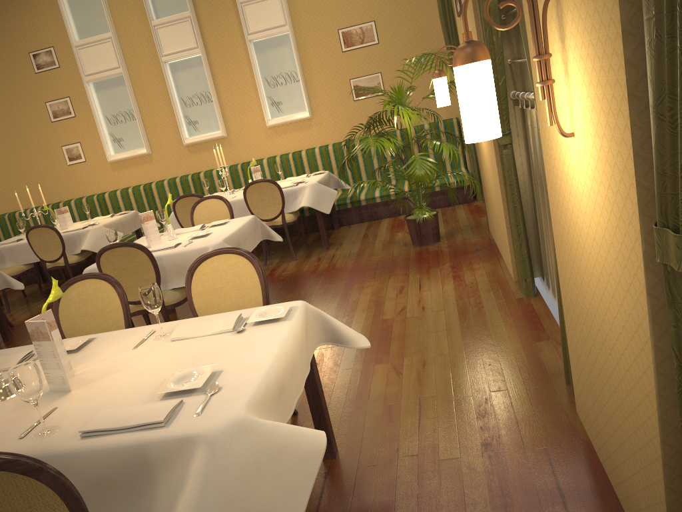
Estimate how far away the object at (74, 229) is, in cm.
721.0
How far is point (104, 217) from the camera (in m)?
7.852
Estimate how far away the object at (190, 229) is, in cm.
515.3
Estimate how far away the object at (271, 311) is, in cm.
241.8
